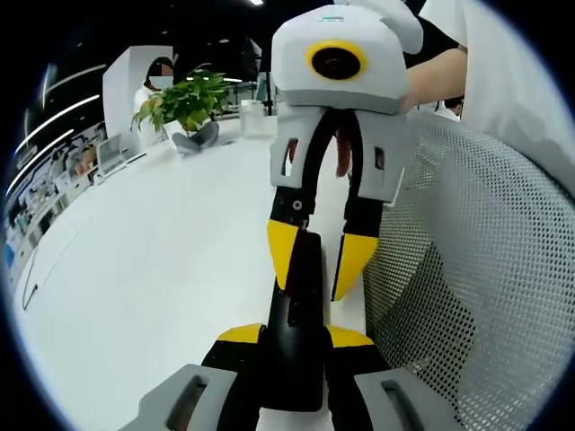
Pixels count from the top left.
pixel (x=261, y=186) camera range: 30.1 centimeters.
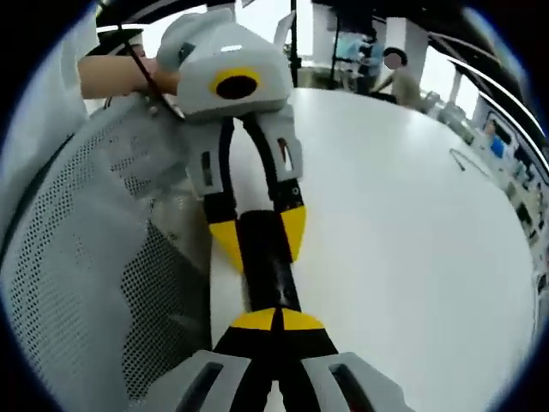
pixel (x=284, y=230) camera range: 14.2 centimeters.
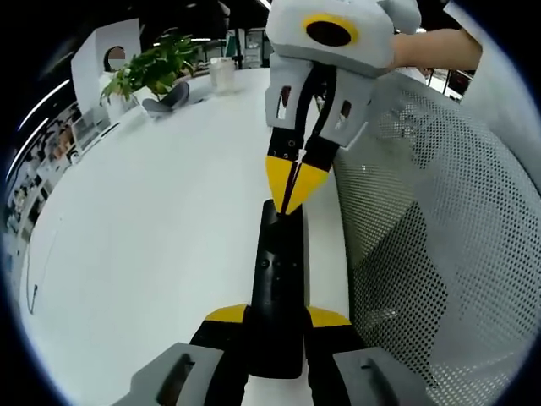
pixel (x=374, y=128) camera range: 18.5 centimeters.
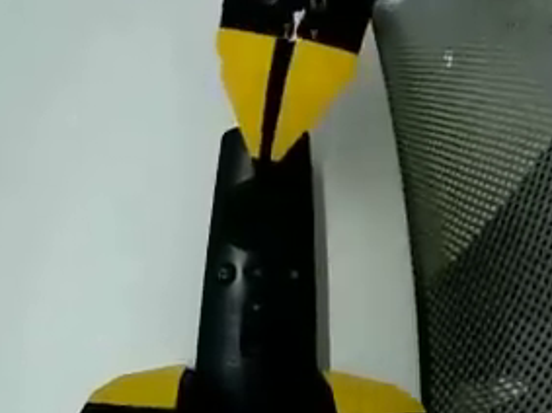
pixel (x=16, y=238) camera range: 15.2 centimeters.
